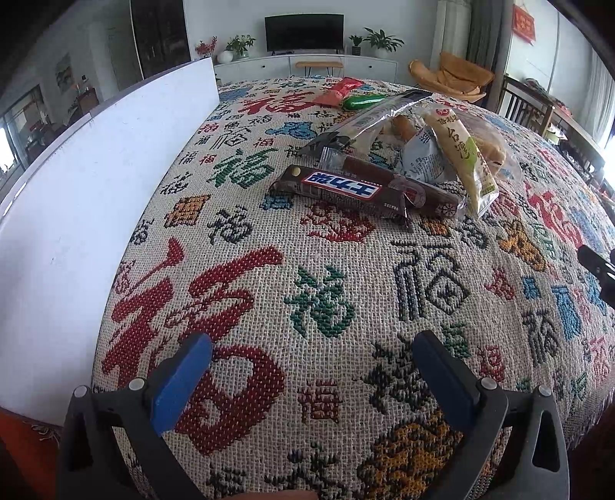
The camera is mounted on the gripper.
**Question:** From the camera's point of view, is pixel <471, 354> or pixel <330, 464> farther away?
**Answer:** Pixel <471, 354>.

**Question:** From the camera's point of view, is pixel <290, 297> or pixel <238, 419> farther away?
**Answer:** Pixel <290, 297>.

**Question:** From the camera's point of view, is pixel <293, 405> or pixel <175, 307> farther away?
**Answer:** Pixel <175, 307>.

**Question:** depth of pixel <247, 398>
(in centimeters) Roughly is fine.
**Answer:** 10 cm.

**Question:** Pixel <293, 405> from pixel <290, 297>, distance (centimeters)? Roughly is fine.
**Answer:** 6 cm.

